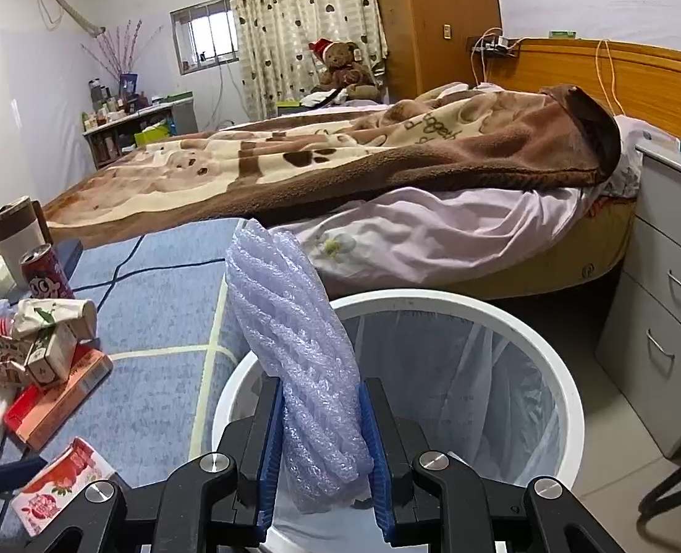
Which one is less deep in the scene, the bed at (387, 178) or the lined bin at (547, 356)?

The lined bin.

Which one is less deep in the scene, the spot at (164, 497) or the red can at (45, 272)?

The spot at (164, 497).

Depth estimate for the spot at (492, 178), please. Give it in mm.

~675 millimetres.

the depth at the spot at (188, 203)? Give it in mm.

~798 millimetres.

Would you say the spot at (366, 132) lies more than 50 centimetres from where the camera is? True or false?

True.

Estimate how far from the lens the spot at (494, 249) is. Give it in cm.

~61.4 centimetres.

